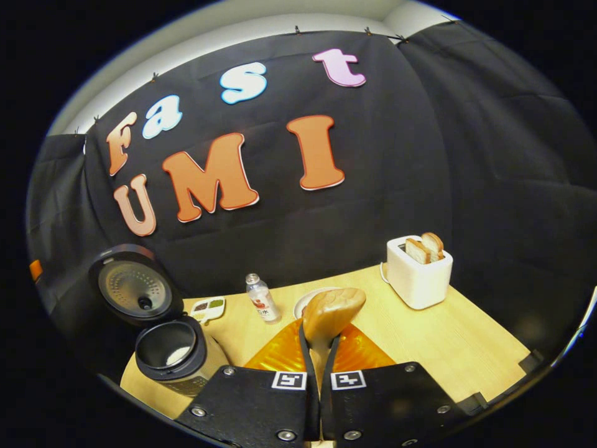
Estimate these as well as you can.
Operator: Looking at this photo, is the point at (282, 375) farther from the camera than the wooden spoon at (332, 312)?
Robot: no
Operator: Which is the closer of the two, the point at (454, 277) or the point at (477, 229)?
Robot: the point at (477, 229)
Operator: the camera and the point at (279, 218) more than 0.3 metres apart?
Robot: yes
